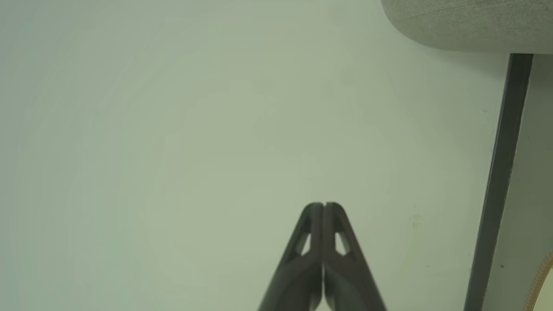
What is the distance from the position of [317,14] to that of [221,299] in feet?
1.96

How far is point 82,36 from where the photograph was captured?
57.2 cm

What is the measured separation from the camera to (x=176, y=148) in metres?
0.63

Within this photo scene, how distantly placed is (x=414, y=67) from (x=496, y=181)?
30.8 centimetres

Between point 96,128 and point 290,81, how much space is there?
32.7cm

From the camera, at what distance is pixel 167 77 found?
0.59 meters

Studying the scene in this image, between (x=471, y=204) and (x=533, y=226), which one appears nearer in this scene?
(x=533, y=226)

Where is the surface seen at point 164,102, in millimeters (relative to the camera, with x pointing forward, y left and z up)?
(604, 179, 84)

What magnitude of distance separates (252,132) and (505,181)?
0.53 m

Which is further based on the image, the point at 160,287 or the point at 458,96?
the point at 160,287

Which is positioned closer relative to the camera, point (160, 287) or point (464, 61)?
point (464, 61)

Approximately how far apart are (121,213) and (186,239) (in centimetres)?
12.2

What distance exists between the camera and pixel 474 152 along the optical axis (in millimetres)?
629

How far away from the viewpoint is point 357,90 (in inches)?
23.54

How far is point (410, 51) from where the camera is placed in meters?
0.57

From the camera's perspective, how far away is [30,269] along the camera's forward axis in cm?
69.7

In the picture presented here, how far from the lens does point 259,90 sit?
59.9 centimetres

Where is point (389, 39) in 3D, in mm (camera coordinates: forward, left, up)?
(569, -191, 197)

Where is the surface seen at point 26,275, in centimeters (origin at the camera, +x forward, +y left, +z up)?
(70.2, 48.2, -23.5)

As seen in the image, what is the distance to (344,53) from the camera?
57.9cm

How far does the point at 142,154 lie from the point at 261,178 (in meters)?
0.20
